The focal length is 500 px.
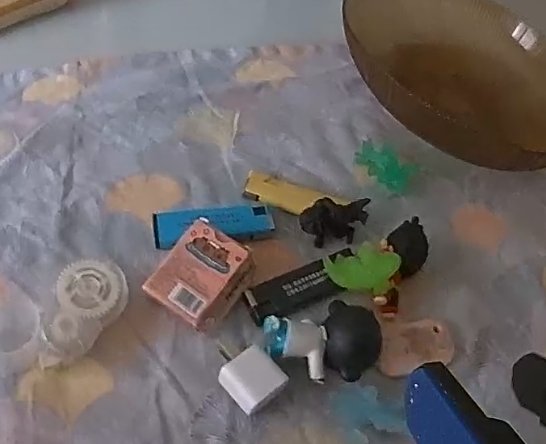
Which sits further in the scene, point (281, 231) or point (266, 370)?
point (281, 231)

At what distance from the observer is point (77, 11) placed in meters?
0.474

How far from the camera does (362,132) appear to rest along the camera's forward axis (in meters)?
0.421

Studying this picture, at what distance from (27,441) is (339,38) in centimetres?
47.0

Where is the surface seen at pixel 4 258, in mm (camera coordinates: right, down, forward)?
(-176, 24, 293)

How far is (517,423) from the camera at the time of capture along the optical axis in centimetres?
28.7

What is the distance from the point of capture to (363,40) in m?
0.460

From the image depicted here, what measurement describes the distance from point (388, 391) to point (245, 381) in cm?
9.6

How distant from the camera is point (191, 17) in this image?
1.611 ft

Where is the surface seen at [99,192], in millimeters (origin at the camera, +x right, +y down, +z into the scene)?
(-123, -22, 339)

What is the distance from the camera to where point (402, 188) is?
390mm

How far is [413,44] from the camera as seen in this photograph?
496 millimetres

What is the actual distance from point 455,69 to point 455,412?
485 mm

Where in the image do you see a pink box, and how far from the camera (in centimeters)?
(198, 273), 28.9 centimeters

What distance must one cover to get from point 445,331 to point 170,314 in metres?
0.179

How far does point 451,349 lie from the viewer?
0.307 m

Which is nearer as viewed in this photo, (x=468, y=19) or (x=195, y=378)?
(x=195, y=378)

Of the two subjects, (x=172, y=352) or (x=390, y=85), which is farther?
(x=390, y=85)

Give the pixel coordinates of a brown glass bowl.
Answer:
(523, 63)
